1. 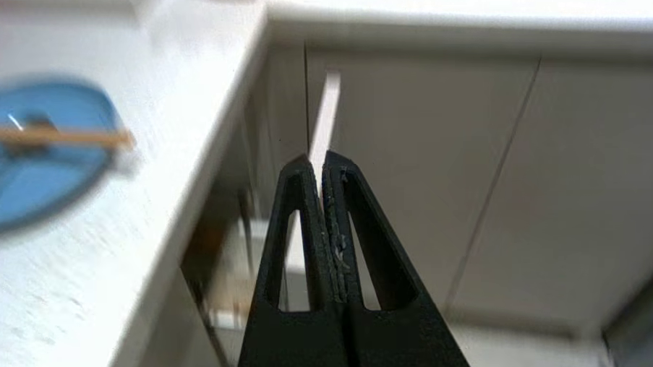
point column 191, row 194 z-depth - 16.0in
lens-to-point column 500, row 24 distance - 23.9in
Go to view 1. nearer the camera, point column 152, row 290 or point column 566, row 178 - point column 152, row 290
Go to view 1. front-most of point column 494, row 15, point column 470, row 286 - point column 494, row 15
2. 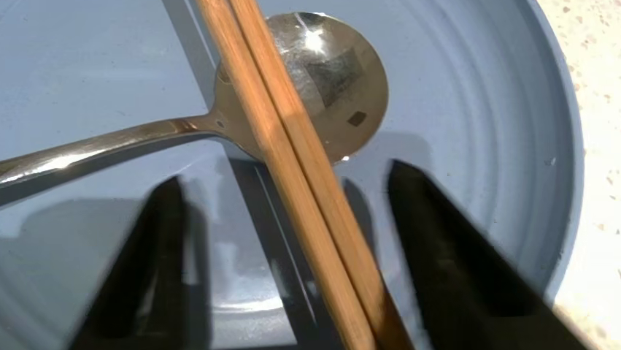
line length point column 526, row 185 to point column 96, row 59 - 5.3in
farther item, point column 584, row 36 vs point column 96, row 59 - point column 584, row 36
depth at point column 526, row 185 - 5.8in
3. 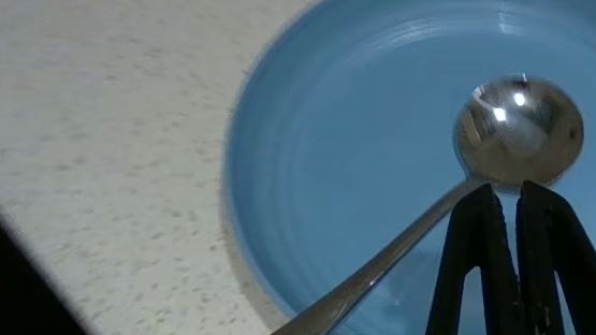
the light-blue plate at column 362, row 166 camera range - 11.4in
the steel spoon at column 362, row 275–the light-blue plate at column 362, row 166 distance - 2.2in
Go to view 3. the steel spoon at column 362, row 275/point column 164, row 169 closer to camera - the steel spoon at column 362, row 275
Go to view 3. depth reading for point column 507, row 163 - 10.7in
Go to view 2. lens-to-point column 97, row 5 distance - 6.0in
